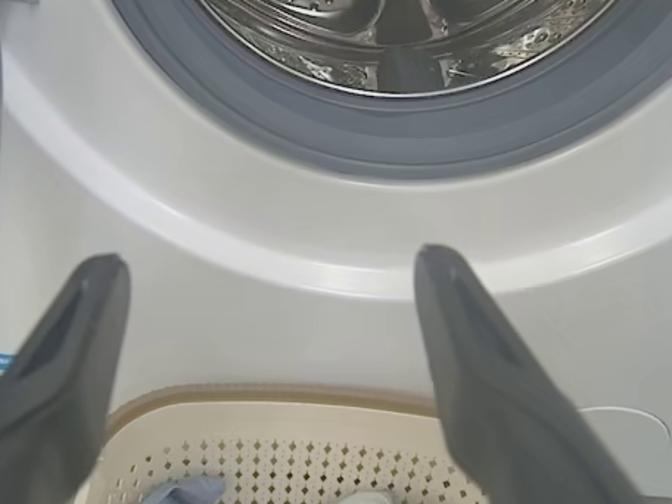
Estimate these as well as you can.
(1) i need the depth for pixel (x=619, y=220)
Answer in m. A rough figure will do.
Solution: 0.43 m
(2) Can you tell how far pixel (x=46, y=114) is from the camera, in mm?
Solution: 379 mm
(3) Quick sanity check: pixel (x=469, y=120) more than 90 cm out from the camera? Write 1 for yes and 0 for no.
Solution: 0
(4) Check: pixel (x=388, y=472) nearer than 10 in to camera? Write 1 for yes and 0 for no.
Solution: 0
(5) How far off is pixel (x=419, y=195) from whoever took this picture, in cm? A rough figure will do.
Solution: 43 cm
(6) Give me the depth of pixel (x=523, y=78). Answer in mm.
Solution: 401 mm
